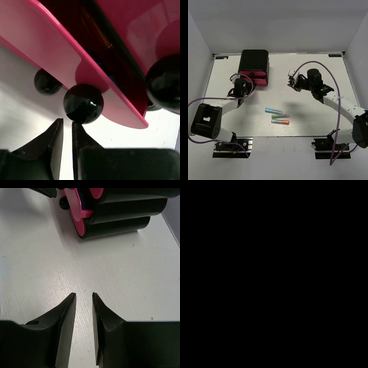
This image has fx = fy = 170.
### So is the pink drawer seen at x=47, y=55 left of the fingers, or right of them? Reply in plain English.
Hmm, left.

